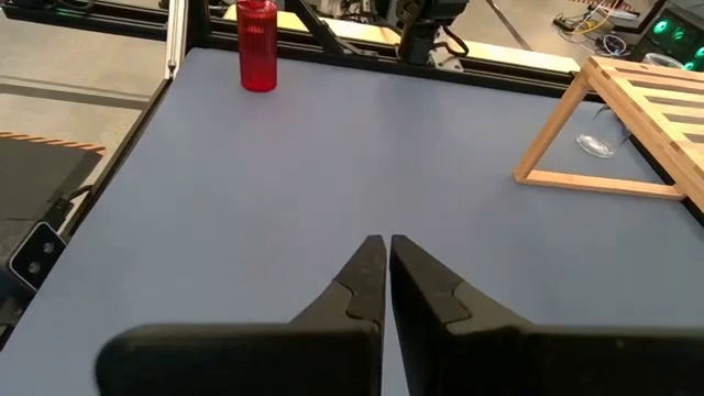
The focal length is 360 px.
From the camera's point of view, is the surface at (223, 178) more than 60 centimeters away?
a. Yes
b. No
b.
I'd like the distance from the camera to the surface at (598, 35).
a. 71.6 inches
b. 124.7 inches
b.
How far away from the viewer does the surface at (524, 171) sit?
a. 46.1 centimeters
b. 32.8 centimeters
a.
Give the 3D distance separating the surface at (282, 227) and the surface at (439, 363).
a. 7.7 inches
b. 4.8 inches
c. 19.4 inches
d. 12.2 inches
d.
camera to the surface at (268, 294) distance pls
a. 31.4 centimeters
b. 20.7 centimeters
a.
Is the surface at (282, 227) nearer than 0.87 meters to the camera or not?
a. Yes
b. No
a.
